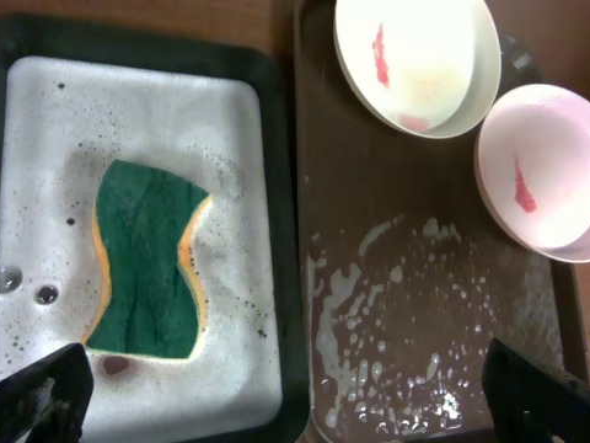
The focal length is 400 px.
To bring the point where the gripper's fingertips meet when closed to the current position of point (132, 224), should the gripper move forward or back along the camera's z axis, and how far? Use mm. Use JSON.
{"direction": "forward", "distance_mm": 146}

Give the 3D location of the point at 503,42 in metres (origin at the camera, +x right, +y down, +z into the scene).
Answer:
(0.238, -0.204, 0.455)

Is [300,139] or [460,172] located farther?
[460,172]

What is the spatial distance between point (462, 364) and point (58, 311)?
31.7cm

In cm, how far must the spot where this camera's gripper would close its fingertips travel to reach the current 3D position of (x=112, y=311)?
16.8

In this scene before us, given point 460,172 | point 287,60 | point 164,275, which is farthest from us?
point 460,172

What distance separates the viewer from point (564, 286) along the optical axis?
1.358ft

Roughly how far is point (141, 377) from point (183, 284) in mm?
67

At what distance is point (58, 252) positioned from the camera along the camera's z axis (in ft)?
0.812

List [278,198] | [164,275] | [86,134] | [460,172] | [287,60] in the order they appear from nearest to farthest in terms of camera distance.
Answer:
[164,275], [86,134], [278,198], [287,60], [460,172]

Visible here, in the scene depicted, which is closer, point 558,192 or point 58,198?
point 58,198

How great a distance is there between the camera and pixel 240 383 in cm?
27.2

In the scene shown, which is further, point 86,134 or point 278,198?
point 278,198

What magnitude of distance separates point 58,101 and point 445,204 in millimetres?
329

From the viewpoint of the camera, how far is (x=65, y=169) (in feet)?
0.851

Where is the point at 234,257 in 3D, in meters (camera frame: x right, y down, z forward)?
(-0.044, 0.026, 0.289)

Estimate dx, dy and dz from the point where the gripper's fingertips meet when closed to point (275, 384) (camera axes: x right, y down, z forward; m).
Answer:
(-0.012, 0.081, 0.186)

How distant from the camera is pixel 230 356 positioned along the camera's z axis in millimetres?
273

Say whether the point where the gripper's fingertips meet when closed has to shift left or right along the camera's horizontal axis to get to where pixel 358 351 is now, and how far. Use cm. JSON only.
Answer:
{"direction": "right", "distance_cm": 5.1}

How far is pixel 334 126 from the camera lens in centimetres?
35.0

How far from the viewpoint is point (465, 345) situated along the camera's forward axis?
1.156 feet

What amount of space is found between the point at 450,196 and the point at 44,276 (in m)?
0.339

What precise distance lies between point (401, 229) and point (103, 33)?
0.278 m

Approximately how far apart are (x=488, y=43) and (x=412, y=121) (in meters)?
0.127

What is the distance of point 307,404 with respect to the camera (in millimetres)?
277

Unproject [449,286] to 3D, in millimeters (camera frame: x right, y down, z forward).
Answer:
(139, 58, 360)

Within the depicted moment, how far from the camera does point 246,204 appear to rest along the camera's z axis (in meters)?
0.302
